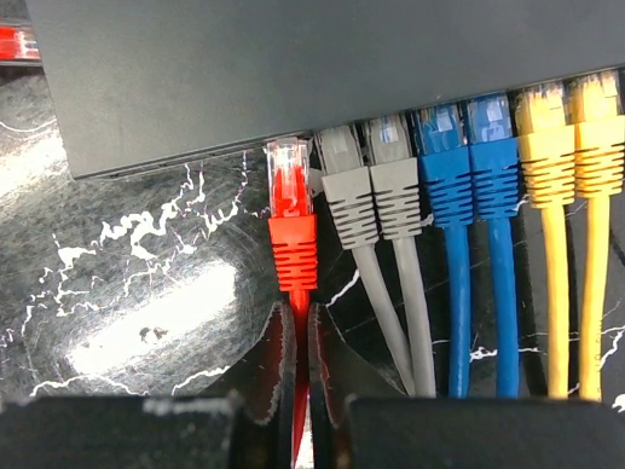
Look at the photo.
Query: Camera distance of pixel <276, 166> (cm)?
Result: 13.2
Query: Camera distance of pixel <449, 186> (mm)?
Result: 136
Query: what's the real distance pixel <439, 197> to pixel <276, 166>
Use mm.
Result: 47
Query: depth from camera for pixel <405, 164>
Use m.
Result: 0.133
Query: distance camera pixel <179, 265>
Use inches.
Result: 6.0
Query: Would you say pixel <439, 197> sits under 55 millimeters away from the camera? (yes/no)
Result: No
